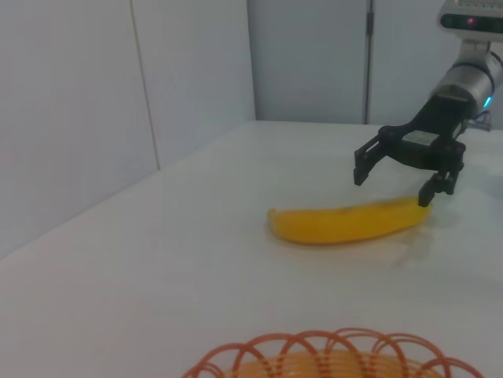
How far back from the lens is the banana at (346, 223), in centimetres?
51.0 cm.

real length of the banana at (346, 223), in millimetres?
174 mm.

